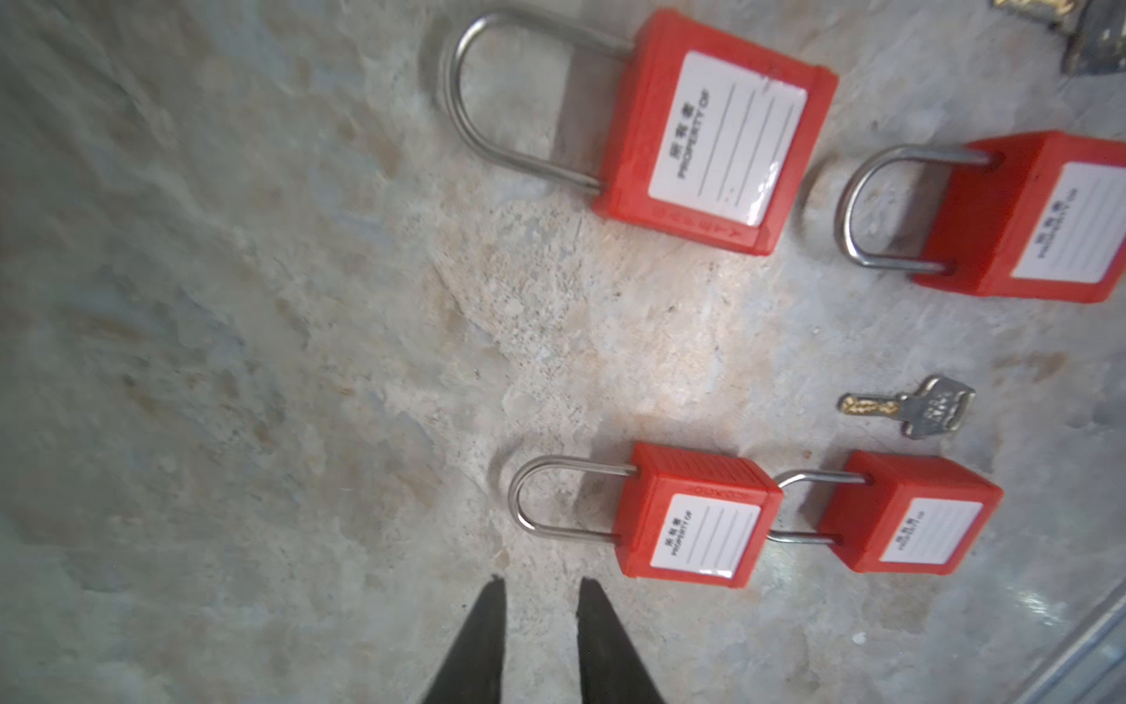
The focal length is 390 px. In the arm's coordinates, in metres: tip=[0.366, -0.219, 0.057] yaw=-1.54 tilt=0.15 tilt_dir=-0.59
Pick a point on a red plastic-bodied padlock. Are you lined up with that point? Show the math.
Red plastic-bodied padlock: at (721, 108)
Going straight down, the gripper lands at: (527, 480)
Offset right in the image ~ 0.044 m
Offset up in the image ~ 0.102 m
Image right, in the arm's axes = (cos(yaw), sin(yaw)) = (cos(-1.54), sin(-1.54)) = (0.031, -1.000)
Image up, in the arm's axes = (-sin(yaw), cos(yaw)) = (1.000, 0.031)
Move = offset right * image right + offset up * image up = 0.044 * (0.031, -1.000) + 0.102 * (1.000, 0.031) = (0.103, -0.041) m
Target = tip + move = (0.366, -0.219) + (0.103, -0.041) = (0.469, -0.260) m
Length of the move = sqrt(0.103**2 + (-0.041)**2) = 0.111 m
Lined up (within 0.02 m)? 0.111 >= 0.02, so no
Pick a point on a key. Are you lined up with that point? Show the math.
Key: at (932, 412)
Going straight down, the gripper lands at: (527, 480)
Offset right in the image ~ 0.153 m
Offset up in the image ~ 0.016 m
Image right, in the arm's axes = (cos(yaw), sin(yaw)) = (cos(-1.54), sin(-1.54)) = (0.031, -1.000)
Image up, in the arm's axes = (-sin(yaw), cos(yaw)) = (1.000, 0.031)
Move = offset right * image right + offset up * image up = 0.153 * (0.031, -1.000) + 0.016 * (1.000, 0.031) = (0.021, -0.153) m
Target = tip + move = (0.366, -0.219) + (0.021, -0.153) = (0.387, -0.372) m
Length of the move = sqrt(0.021**2 + (-0.153)**2) = 0.154 m
Lined up (within 0.02 m)? 0.154 >= 0.02, so no
